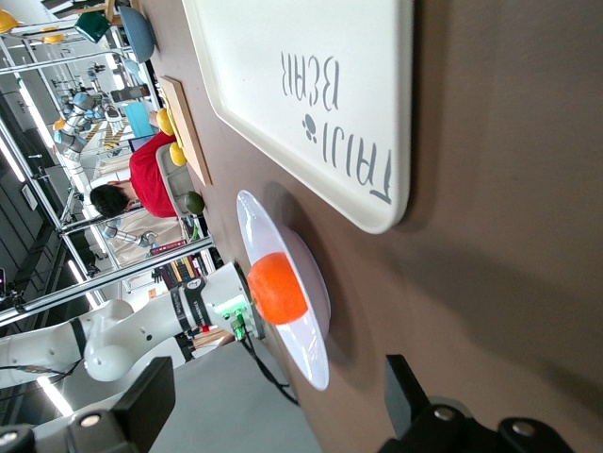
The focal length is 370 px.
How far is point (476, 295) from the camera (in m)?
0.160
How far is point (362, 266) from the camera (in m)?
0.258
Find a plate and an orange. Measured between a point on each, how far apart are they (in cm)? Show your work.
Plate: pixel (265, 238), depth ≈ 42.1 cm
Orange: pixel (277, 294), depth ≈ 35.2 cm
Difference in the image plane ≈ 5.6 cm
Depth difference = 42.1 - 35.2 = 6.9 cm
Total distance = sqrt(difference in the image plane^2 + depth difference^2) = sqrt(5.6^2 + 6.9^2) = 8.9 cm
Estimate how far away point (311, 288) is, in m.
0.302
